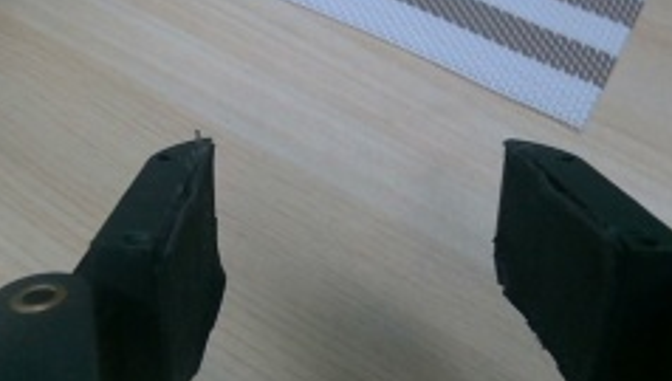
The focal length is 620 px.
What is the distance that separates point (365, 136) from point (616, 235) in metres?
0.085

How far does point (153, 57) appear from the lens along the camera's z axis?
163 mm

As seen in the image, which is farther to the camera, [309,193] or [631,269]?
[309,193]

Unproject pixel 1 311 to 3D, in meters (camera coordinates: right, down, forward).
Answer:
(-0.034, 0.012, 0.061)

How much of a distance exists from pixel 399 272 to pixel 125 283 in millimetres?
80

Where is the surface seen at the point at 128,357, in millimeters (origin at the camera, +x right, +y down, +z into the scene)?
(-23, 19, 69)

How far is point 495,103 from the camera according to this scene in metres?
0.155

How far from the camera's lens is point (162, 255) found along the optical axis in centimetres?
6.7

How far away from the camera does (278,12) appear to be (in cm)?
16.9

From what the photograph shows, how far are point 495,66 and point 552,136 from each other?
0.078ft

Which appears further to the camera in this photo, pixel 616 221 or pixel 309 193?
pixel 309 193

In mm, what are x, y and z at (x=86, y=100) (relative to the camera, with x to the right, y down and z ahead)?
(-66, -24, 158)

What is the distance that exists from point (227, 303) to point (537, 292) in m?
0.069

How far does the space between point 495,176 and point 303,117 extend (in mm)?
49

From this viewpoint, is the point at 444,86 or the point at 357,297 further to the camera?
the point at 444,86

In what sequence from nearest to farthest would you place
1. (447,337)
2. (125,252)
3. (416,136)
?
1. (125,252)
2. (447,337)
3. (416,136)

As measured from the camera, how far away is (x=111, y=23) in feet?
0.552

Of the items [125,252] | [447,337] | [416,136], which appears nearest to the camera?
[125,252]

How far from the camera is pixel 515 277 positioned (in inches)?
3.84

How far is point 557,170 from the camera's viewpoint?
0.291ft

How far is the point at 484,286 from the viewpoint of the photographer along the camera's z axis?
0.445 feet

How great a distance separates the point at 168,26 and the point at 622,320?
138mm

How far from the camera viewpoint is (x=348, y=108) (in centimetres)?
15.5
